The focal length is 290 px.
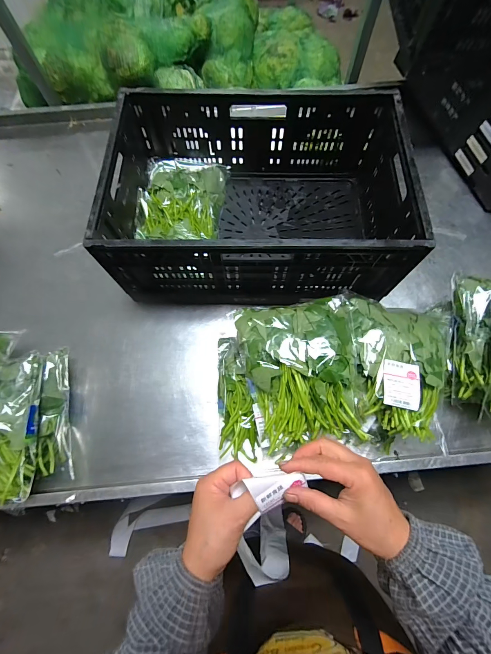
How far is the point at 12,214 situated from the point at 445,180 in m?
1.234

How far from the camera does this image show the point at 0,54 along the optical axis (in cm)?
184.2

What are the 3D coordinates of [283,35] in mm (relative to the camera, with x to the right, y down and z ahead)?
(157, -1208, 1197)

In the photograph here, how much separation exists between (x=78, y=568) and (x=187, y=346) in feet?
3.914

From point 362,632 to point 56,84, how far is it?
1.671 m

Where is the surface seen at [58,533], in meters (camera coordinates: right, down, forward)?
(-0.798, 0.881, 1.230)

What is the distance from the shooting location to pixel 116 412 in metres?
0.636

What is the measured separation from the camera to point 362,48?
102.1 cm

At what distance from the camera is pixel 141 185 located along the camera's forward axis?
2.355 ft

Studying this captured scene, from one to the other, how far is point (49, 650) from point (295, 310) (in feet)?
5.259

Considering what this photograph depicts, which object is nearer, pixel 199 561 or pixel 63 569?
pixel 199 561

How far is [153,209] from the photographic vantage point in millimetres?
693

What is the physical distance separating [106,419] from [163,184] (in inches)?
22.76

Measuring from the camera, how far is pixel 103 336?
27.57 inches

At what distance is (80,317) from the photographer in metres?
0.734

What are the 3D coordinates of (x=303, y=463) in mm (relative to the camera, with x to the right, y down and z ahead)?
(65, 153, 325)

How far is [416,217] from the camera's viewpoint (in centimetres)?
51.7

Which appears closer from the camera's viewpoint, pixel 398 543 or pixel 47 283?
pixel 398 543

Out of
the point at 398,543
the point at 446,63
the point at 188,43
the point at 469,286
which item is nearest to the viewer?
the point at 398,543

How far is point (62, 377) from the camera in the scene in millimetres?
605

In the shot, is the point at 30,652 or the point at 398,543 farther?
the point at 30,652

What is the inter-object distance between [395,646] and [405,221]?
0.660 m

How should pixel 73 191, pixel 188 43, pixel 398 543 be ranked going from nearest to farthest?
pixel 398 543
pixel 73 191
pixel 188 43
